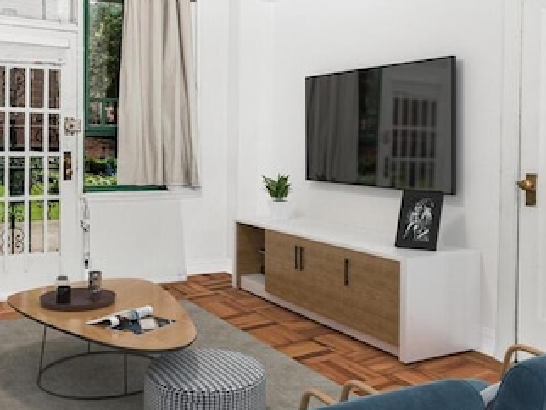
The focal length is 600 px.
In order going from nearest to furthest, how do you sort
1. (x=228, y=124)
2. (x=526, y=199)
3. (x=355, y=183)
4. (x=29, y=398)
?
(x=29, y=398) → (x=526, y=199) → (x=355, y=183) → (x=228, y=124)

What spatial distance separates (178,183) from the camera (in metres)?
5.09

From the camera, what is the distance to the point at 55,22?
4.36 meters

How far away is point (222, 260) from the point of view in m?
5.48

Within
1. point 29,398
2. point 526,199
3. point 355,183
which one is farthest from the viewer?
point 355,183

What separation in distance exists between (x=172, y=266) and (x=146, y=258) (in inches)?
10.2

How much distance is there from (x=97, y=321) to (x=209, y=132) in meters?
2.84

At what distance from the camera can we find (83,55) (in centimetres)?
454

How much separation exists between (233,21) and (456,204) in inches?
100

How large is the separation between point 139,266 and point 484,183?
268 cm

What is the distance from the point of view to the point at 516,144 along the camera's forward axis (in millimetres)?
3490

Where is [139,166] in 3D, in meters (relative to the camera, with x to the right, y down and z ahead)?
(-1.09, -0.31, 4.76)

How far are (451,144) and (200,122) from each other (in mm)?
2232

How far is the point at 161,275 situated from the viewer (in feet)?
16.5

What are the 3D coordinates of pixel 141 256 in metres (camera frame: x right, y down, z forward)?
(-1.10, 0.42, 4.89)

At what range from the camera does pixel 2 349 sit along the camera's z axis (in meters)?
3.26

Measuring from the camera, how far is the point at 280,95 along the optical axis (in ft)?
17.4

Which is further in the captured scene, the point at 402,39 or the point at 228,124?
the point at 228,124

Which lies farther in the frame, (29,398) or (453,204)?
(453,204)

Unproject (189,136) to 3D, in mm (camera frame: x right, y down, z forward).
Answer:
(-722, -588, 5011)

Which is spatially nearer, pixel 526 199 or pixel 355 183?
pixel 526 199

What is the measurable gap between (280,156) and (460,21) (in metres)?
2.05

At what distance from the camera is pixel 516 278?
3.59m
